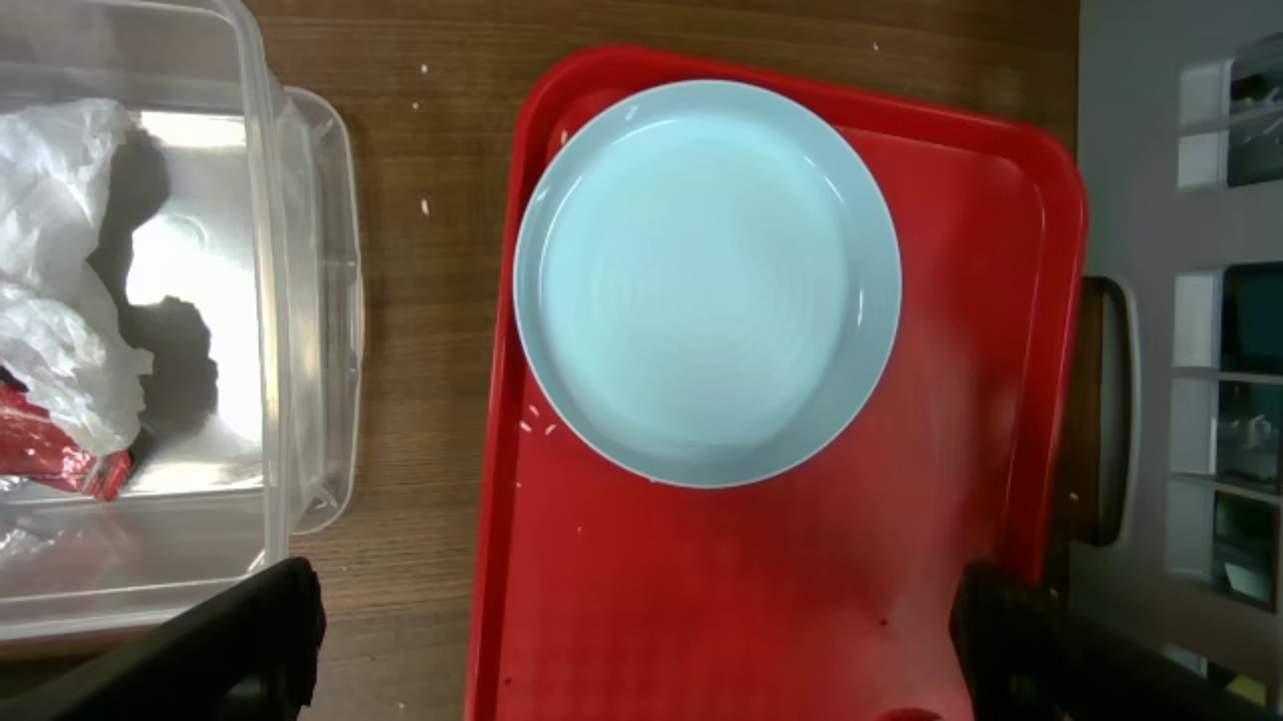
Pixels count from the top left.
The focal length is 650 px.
### From this view, does the plate at 706,281 appear wider than 18 inches? Answer yes or no.
No

### which way does the red-and-white wrapper move in the image to get to the plate at 706,281, up or down?
Up

### The plate at 706,281 is where the red-and-white wrapper has to end up. Which way does it move, left or right?
Right

